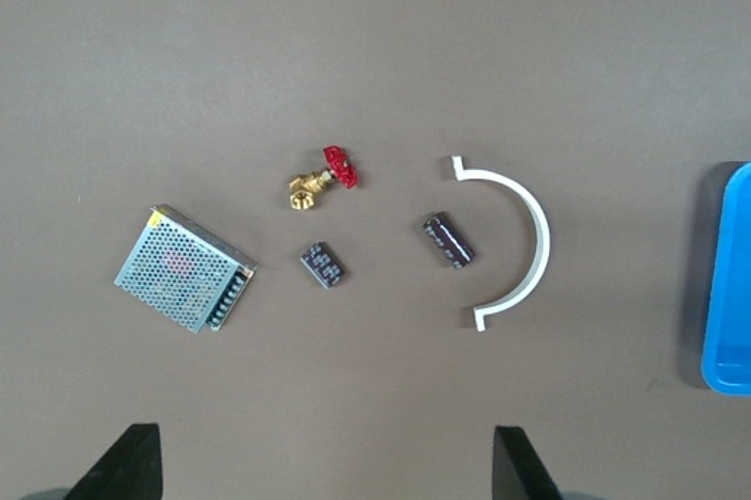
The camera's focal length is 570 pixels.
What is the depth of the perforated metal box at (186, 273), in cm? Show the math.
Actual span ≈ 12.6 cm
Opposite edges: (137, 242), (234, 303)
Span in pixels = √((234 − 137)² + (303 − 242)²) = 115 px
Distance = focal length × actual span / span in pixels = 570 × 12.6 / 115 = 62.5 cm
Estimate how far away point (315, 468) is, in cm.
70.3
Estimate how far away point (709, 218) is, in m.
0.63
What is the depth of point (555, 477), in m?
0.69
